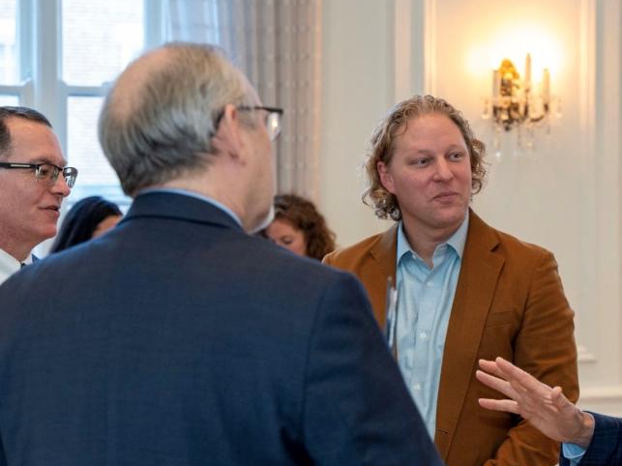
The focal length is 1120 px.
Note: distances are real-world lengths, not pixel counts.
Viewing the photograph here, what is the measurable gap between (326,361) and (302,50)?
428cm

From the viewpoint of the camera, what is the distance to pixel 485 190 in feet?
18.3

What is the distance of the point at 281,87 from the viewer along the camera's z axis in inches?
219

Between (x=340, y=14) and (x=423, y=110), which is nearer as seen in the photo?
(x=423, y=110)

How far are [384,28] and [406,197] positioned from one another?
2.99 meters

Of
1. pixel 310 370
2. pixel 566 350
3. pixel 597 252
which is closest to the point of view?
pixel 310 370

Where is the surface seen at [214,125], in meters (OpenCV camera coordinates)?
(-0.13, -0.15, 1.56)

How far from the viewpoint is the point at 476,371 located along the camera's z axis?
2599 millimetres

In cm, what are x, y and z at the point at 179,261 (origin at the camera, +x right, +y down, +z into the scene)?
(-18, 4, 151)

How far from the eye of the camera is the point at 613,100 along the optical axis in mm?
5633

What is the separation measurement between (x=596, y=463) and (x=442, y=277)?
65 centimetres

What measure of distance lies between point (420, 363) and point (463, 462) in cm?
26

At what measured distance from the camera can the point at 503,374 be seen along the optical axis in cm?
238

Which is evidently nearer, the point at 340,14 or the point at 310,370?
the point at 310,370

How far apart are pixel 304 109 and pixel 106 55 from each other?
42.1 inches

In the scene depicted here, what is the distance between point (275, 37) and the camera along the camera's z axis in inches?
220

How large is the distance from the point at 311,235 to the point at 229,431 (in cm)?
364

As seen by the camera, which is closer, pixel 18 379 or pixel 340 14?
pixel 18 379

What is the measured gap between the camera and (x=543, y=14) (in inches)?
220

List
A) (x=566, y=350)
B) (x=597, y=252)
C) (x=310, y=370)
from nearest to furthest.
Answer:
(x=310, y=370), (x=566, y=350), (x=597, y=252)

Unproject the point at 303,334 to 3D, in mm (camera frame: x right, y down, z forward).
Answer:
(-10, 131, 1452)

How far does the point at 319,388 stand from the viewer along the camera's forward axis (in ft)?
4.76

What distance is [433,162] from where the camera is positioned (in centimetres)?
285
